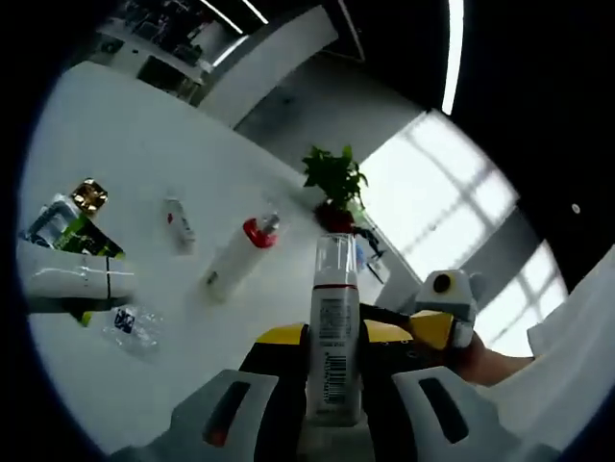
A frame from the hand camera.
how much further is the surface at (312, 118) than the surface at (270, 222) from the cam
2.34 metres
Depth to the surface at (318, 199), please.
1.03 metres
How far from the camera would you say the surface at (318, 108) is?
2.53 metres
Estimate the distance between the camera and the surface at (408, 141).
2.22 metres
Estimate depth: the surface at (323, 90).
2.51 metres
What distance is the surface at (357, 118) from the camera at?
2.39 metres
